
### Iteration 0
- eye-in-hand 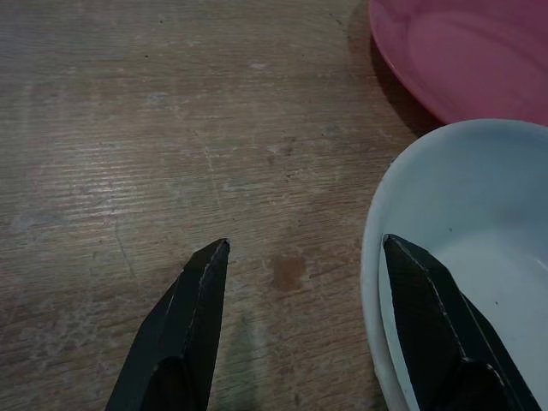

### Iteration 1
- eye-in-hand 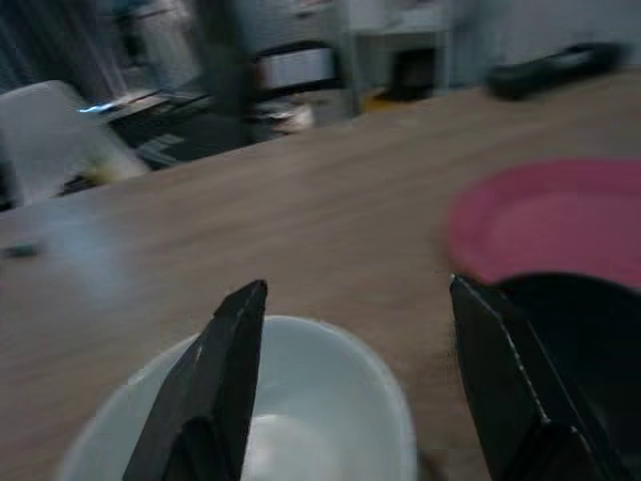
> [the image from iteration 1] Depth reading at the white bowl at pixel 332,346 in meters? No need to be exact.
0.22
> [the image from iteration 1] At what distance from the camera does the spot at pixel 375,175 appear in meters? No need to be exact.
0.47
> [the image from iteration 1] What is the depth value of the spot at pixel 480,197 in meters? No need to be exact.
0.36
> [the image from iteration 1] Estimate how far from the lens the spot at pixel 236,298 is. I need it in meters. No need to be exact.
0.10
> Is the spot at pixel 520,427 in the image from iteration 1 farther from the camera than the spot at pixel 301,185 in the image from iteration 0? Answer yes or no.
no
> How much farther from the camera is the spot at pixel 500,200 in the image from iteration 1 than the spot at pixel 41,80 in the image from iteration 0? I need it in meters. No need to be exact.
0.20
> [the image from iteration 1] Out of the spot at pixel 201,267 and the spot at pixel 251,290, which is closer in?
spot at pixel 251,290
